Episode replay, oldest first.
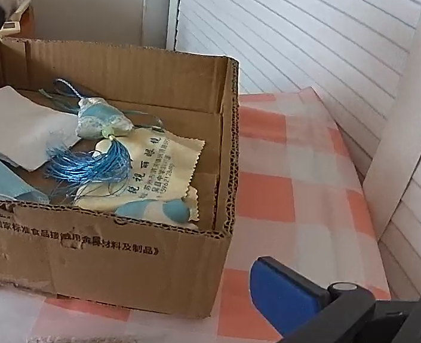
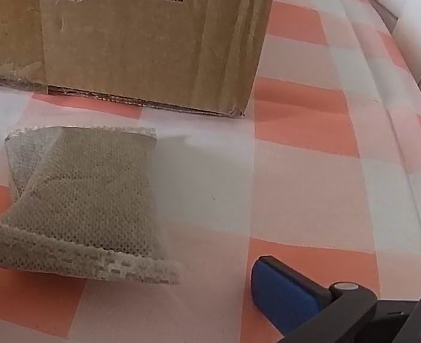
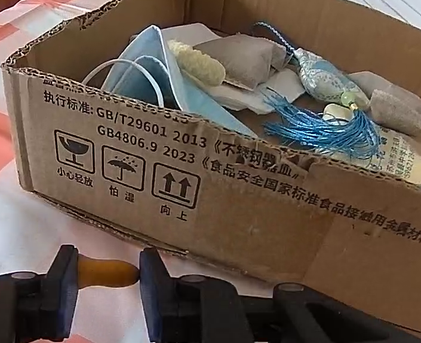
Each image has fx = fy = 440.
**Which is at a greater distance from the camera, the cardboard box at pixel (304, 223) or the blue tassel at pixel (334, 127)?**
The blue tassel

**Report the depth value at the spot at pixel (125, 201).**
~0.202 meters

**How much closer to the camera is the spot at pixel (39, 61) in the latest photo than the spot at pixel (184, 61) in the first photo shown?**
0.227 meters

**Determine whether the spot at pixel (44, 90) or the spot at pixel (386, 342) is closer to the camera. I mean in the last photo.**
The spot at pixel (386, 342)

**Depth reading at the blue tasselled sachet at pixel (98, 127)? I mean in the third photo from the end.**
~0.351 meters

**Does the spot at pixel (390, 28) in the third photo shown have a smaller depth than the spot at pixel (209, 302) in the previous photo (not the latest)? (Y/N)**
N

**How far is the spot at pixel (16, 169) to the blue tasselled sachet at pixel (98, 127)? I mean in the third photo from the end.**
~0.074 meters

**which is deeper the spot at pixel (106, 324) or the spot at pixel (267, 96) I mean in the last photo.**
The spot at pixel (267, 96)

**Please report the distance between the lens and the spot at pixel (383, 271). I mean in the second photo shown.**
~0.172 meters

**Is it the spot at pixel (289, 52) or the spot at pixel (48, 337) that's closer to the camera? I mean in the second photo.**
The spot at pixel (48, 337)

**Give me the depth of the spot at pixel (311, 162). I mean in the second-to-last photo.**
~0.209 meters

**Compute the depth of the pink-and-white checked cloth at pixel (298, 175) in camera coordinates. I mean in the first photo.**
~0.407 meters

